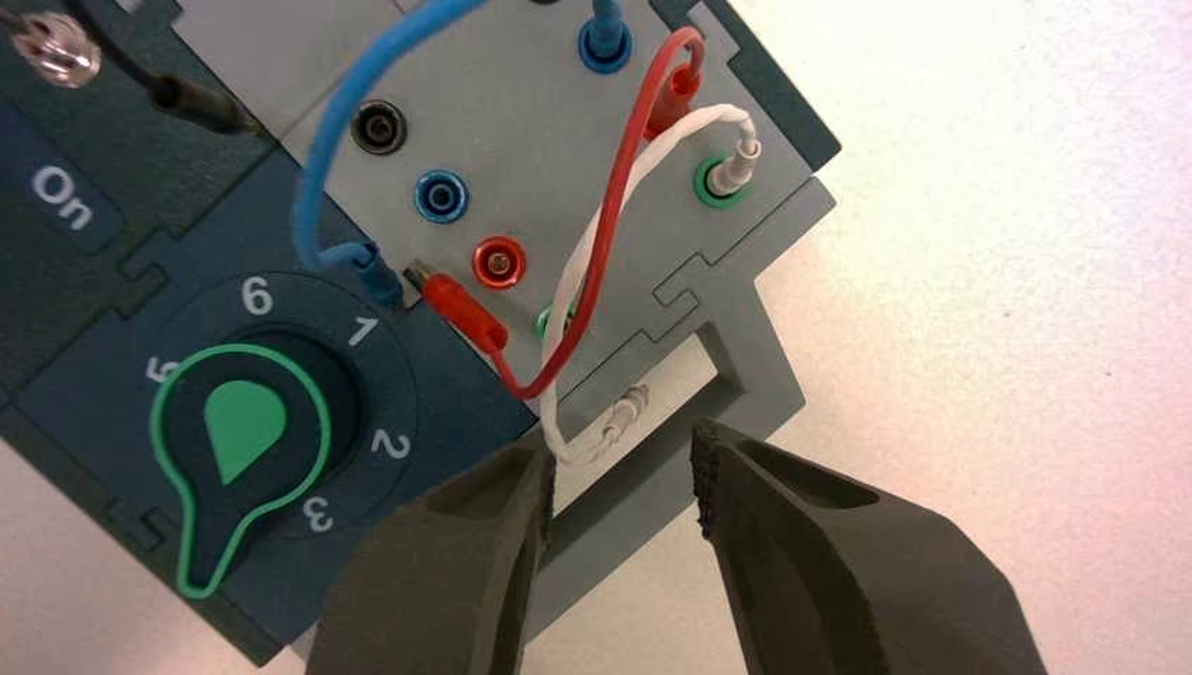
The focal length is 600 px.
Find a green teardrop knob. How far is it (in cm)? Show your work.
Position in the image: (241, 450)
Endpoints: (163, 383), (290, 504)
Size in pixels = √((290 − 163)² + (504 − 383)²) = 175 px
Real size ≈ 4.1 cm
Distance from the camera = focal length × real size / size in pixels = 600 × 4.1 / 175 = 14.1 cm
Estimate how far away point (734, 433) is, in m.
0.127
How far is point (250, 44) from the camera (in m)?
0.150
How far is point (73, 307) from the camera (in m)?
0.157
